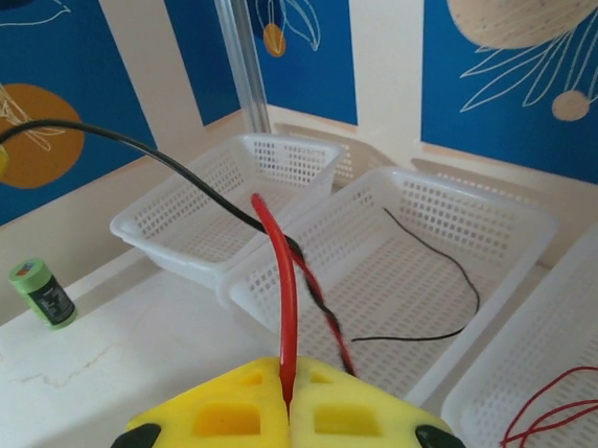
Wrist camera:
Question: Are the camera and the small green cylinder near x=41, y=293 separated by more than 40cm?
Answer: yes

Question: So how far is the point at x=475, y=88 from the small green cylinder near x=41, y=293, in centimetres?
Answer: Around 65.8cm.

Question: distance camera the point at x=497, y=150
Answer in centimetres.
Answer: It's 56.1cm away.

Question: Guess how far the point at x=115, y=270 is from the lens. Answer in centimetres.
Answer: Its depth is about 70.6cm.

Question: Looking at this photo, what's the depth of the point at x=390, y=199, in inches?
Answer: Close to 25.4in.

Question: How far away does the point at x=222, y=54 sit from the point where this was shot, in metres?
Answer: Estimated at 0.813m.

